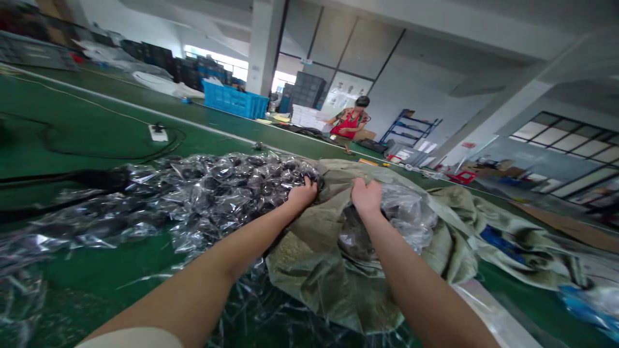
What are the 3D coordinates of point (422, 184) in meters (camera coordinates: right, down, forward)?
(1.052, 0.107, 1.448)

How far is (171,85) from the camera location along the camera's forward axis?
154.1 cm

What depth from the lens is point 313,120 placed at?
199.0 cm

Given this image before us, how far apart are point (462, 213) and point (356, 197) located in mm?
797

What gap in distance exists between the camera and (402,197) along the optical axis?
50.7cm

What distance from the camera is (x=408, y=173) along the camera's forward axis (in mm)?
1501

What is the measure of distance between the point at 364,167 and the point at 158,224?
0.581 metres

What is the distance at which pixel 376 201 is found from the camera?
30.7cm

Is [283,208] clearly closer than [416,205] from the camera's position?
Yes

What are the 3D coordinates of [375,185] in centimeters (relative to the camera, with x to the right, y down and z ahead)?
(13.2, 2.6, 32.3)

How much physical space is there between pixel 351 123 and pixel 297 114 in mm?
768

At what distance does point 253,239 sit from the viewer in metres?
0.268

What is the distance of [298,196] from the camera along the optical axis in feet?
1.412

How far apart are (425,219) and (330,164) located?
0.395 metres

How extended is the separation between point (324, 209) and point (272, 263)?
0.581 feet

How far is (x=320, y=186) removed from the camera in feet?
1.799

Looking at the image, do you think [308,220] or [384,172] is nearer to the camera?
[308,220]

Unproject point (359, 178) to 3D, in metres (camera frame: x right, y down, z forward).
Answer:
(0.101, 0.008, 0.332)

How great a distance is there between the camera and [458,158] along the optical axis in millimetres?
4921

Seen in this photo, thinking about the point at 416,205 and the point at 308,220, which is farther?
the point at 416,205

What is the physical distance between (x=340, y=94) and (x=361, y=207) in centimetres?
489.5
